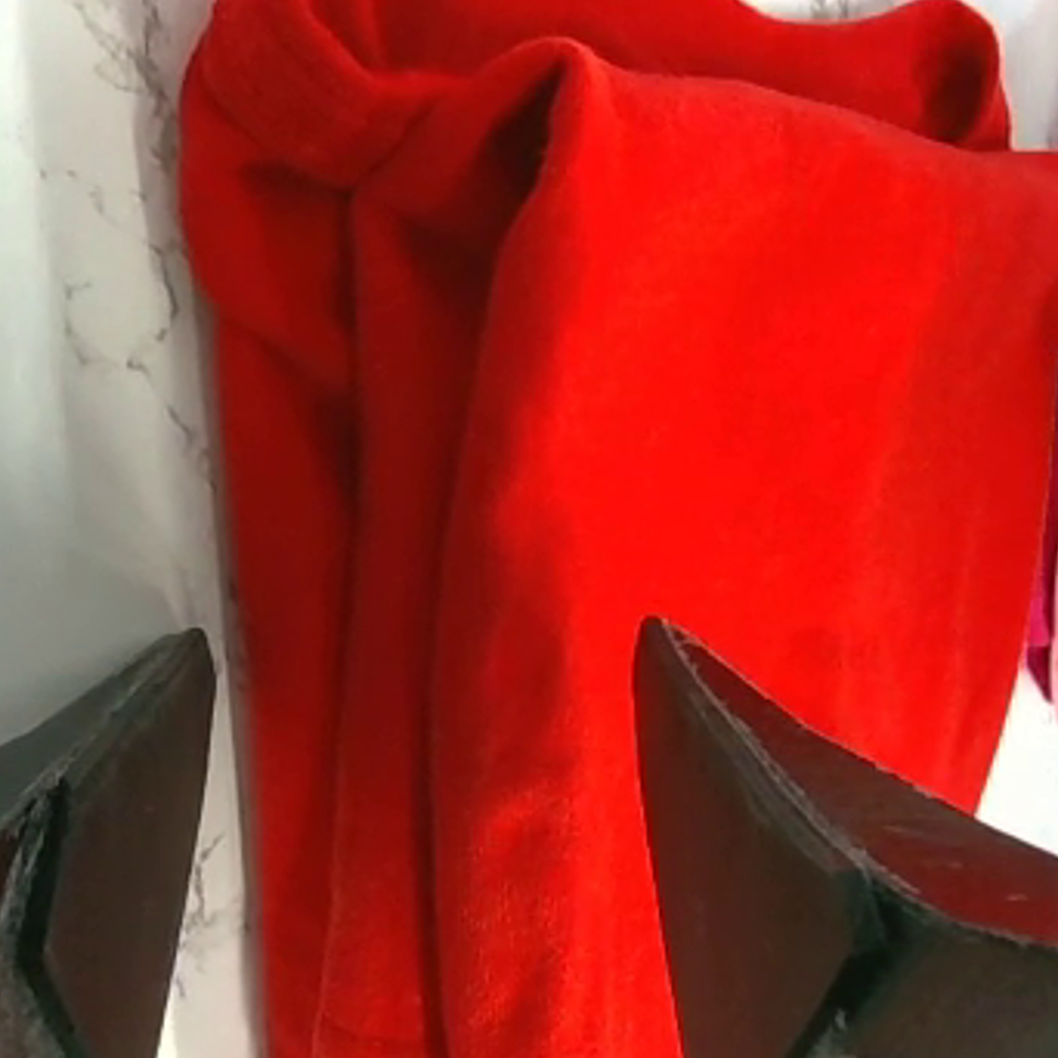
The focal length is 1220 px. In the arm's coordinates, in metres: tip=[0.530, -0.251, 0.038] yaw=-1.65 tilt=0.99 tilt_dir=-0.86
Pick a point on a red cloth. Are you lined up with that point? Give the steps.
Red cloth: at (620, 298)
Where the gripper would land if lowered vertically: (415, 657)
Gap right in the image ~ 0.015 m
Gap up in the image ~ 0.043 m
Image right, in the arm's axes = (cos(yaw), sin(yaw)) = (cos(-1.65), sin(-1.65)) = (-0.079, -0.997)
Image up, in the arm's axes = (-sin(yaw), cos(yaw)) = (0.997, -0.079)
Move = gap right * image right + gap up * image up = 0.015 * (-0.079, -0.997) + 0.043 * (0.997, -0.079) = (0.042, -0.018) m
New position = tip + move = (0.530, -0.251) + (0.042, -0.018) = (0.572, -0.269) m
Distance to move = sqrt(0.042**2 + (-0.018)**2) = 0.046 m
Lined up (within 0.02 m)? 0.046 >= 0.02, so no
